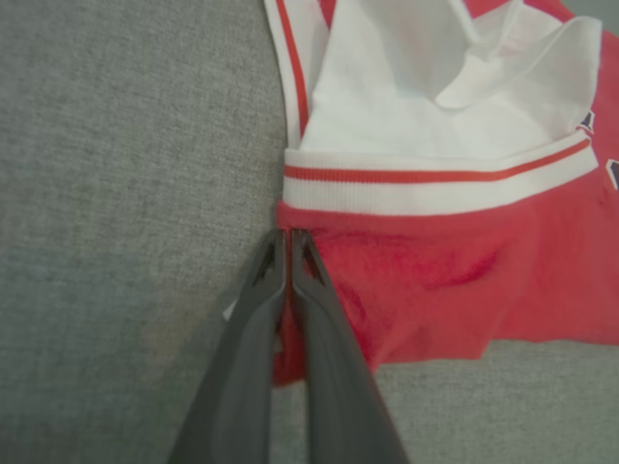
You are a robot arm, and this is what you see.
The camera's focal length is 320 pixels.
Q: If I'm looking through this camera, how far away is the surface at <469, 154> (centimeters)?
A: 13.0 cm
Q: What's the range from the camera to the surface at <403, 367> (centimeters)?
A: 11.1 cm
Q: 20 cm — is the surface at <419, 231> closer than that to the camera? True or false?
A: true
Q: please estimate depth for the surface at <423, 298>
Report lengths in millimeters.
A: 111 mm
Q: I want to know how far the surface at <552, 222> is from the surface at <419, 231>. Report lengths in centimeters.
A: 8.2 cm
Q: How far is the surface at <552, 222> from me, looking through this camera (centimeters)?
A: 14.8 cm
